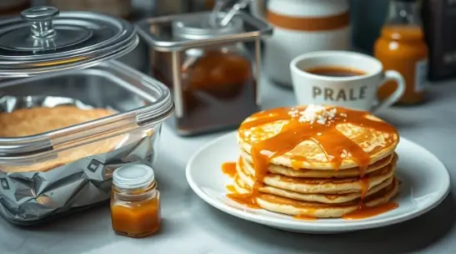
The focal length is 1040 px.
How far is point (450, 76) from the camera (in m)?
1.311
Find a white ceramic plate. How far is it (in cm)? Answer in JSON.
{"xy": [408, 170], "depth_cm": 102.8}
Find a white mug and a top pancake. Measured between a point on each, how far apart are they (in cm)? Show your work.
White mug: at (343, 85), depth: about 111.9 cm
Top pancake: at (318, 137), depth: about 96.4 cm
Gap across the image: about 6.8 cm
Depth gap = 111.9 - 96.4 = 15.5 cm
Total distance = sqrt(gap across the image^2 + depth gap^2) = sqrt(6.8^2 + 15.5^2) = 16.9 cm
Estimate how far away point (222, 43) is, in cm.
113.2
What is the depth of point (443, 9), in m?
1.252
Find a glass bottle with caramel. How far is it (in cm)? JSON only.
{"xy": [135, 201], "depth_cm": 95.0}
